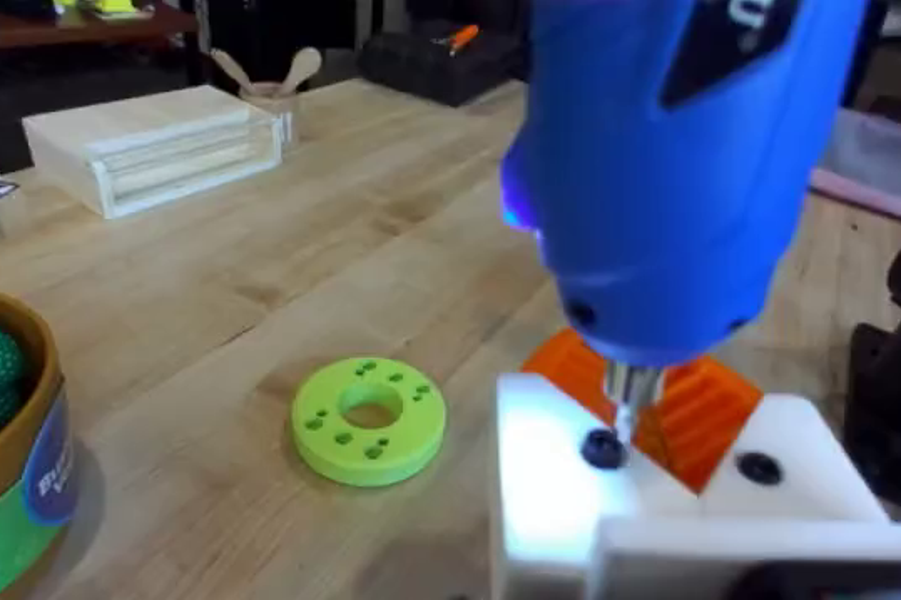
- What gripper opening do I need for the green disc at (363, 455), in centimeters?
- 8.9cm
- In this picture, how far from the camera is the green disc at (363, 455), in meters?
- 0.336m
